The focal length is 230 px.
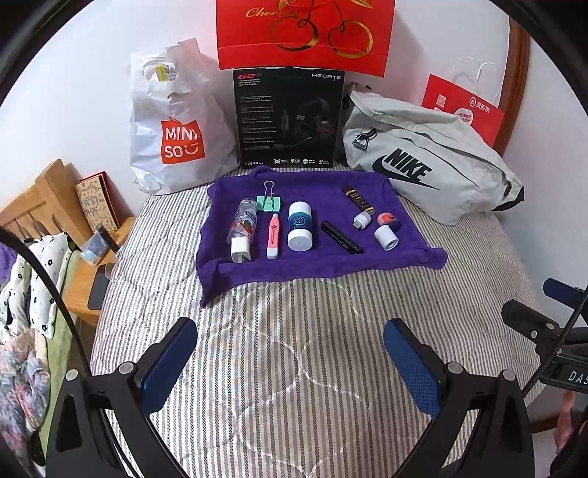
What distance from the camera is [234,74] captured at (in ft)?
1.004

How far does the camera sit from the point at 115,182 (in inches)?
21.74

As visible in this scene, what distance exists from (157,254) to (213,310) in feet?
0.515

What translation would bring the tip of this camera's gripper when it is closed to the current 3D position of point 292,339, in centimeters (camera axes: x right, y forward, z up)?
(0.3, 13.6, -6.9)

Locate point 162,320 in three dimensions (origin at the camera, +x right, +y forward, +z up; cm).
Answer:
(-18.1, 27.2, -9.2)

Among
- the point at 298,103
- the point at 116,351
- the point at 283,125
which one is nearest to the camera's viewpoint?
the point at 116,351

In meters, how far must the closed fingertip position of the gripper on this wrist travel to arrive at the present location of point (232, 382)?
0.165

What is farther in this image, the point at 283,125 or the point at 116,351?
the point at 283,125

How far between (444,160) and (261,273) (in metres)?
0.385

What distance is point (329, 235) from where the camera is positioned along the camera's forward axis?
35.8cm

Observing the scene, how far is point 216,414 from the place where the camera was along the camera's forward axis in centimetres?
20.4

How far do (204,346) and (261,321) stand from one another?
0.082m

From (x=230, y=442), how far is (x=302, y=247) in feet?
0.923

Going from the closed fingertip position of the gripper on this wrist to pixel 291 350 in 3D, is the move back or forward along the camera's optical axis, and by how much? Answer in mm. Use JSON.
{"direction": "forward", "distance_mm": 127}

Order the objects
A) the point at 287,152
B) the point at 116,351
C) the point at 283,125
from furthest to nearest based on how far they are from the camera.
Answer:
the point at 287,152
the point at 283,125
the point at 116,351

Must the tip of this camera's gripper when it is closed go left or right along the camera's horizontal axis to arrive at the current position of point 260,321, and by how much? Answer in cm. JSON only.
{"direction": "left", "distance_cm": 3.9}

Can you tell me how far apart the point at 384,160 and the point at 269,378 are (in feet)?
1.417

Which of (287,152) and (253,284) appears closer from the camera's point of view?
(253,284)

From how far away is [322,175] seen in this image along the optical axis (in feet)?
1.372

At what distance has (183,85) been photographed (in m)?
0.246

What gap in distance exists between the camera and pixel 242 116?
1.248 ft

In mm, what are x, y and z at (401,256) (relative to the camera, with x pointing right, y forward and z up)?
(162, 301, -1)

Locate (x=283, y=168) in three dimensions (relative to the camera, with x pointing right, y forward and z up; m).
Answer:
(-0.017, 0.490, 0.199)

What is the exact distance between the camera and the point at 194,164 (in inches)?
14.97

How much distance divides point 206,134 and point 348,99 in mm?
293

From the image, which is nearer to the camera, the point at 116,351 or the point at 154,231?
the point at 116,351

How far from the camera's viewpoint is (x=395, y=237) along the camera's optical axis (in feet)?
1.077
